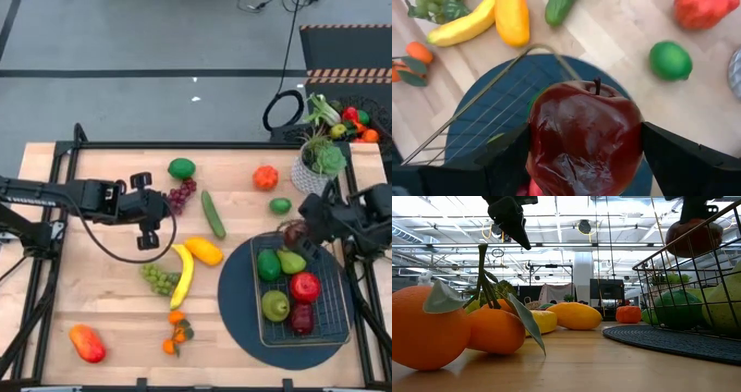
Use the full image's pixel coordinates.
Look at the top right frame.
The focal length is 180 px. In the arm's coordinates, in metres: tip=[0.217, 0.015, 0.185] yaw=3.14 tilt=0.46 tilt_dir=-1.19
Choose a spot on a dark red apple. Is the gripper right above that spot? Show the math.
Dark red apple: pixel (585, 137)
Spot straight below the gripper: (584, 128)
Error right in the image ≈ 0.002 m
Error up in the image ≈ -0.002 m
Image right, in the arm's axes = (cos(yaw), sin(yaw)) = (cos(3.14), sin(3.14)) = (-1.000, 0.002)
Image up, in the arm's axes = (-sin(yaw), cos(yaw)) = (-0.002, -1.000)
Move = error right * image right + error up * image up = 0.002 * (-1.000, 0.002) + (-0.002) * (-0.002, -1.000) = (-0.002, 0.002) m
Goal = tip + move = (0.217, 0.015) + (-0.002, 0.002) = (0.215, 0.017) m
Distance to move = sqrt((-0.002)^2 + 0.002^2) = 0.003 m
Lined up (within 0.02 m)? 0.003 < 0.02, so yes
